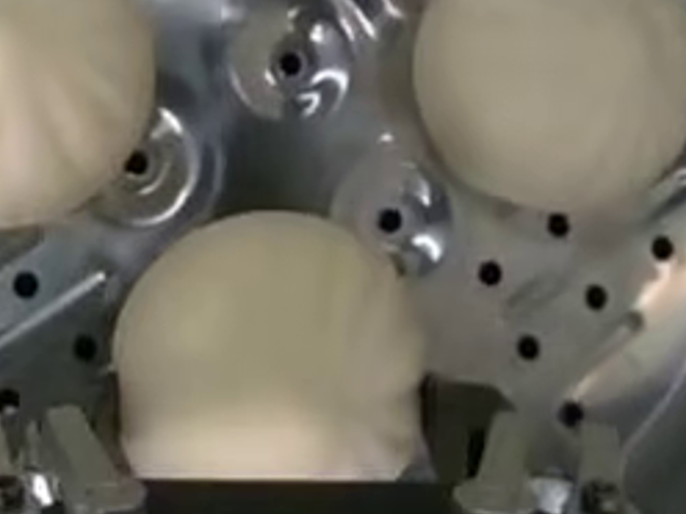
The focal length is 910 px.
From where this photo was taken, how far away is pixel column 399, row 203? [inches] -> Roughly 10.2 in
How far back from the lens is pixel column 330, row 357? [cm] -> Roughly 22.1 cm
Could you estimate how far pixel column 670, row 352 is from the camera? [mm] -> Roughly 269 mm
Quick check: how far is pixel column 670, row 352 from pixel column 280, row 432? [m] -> Roughly 0.120 m
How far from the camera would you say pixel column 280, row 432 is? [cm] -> Roughly 21.3 cm
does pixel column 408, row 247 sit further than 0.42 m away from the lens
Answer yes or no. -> No
